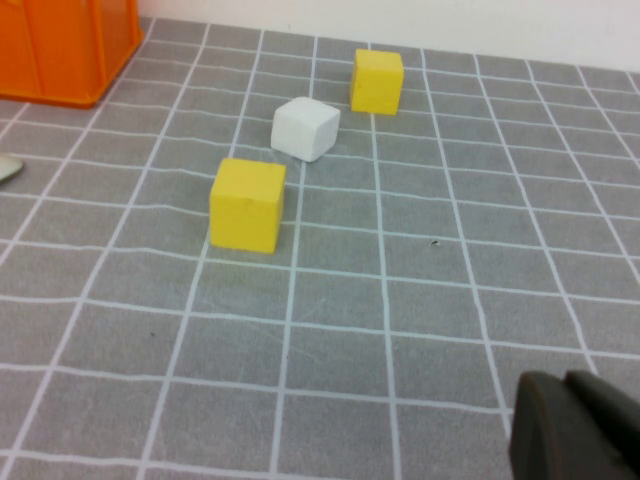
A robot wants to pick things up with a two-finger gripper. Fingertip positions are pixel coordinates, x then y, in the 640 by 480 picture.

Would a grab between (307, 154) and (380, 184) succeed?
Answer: No

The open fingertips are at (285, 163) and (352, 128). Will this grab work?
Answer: Yes

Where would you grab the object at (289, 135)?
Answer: [[254, 123], [353, 153]]

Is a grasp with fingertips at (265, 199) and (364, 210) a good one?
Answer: No

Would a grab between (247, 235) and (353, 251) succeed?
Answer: No

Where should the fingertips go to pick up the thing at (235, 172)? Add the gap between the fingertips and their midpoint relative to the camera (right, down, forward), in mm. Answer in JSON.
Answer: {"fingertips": [[196, 211], [298, 224]], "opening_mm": 58, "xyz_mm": [-40, -20, 341]}

